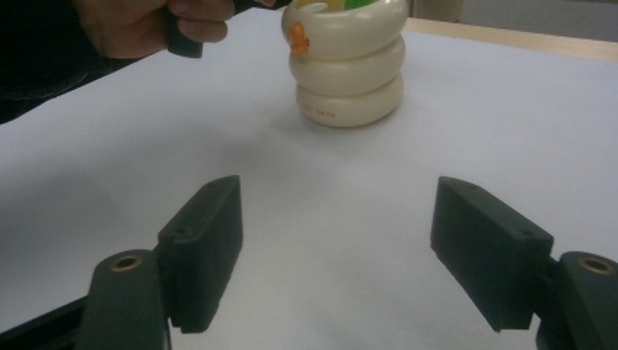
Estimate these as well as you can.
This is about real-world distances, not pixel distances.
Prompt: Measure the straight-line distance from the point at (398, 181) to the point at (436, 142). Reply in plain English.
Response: Around 5.6 cm.

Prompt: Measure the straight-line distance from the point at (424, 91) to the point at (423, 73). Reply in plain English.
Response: Around 3.7 cm.

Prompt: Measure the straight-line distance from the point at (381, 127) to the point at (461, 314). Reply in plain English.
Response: Around 16.7 cm.

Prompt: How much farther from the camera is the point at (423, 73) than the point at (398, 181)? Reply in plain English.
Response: Roughly 10.5 cm.

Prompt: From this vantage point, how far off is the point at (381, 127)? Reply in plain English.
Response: The camera is 28.5 cm from the point at (381, 127).

